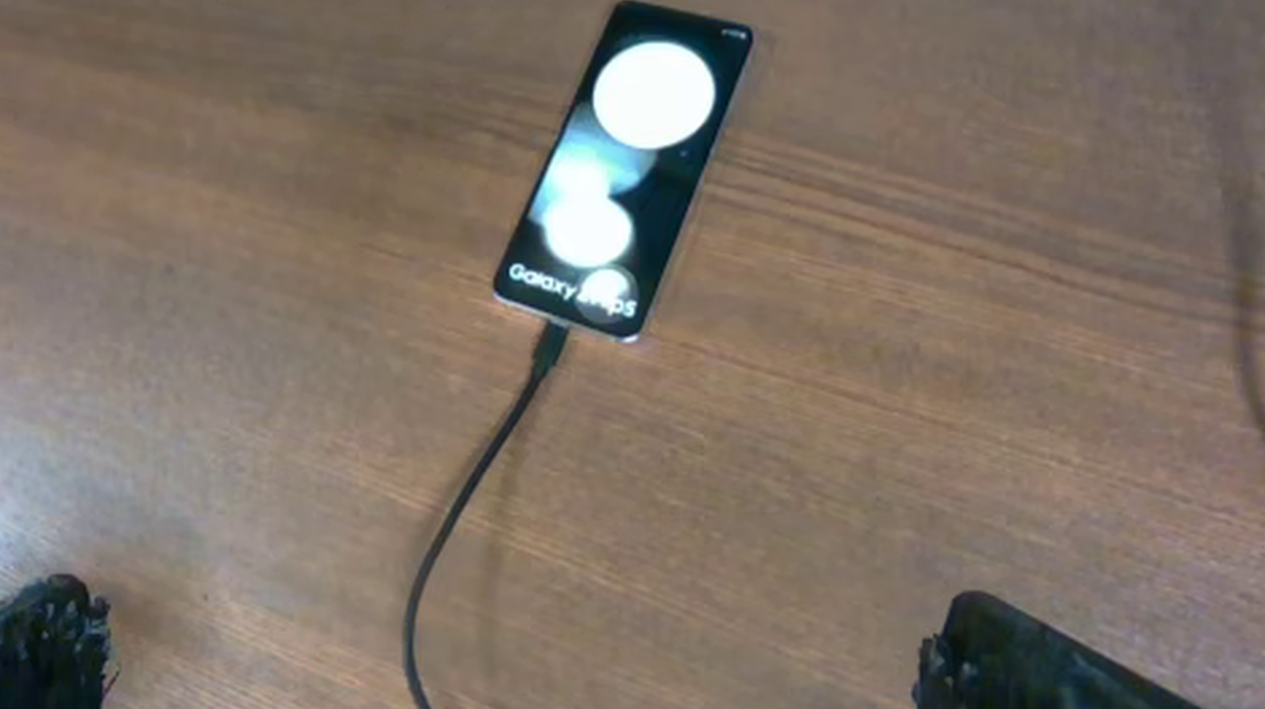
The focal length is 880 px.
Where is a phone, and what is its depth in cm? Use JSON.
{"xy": [589, 254], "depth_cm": 39.7}
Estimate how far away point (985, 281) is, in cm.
36.2
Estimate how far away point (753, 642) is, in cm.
33.2
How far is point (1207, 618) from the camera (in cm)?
30.8
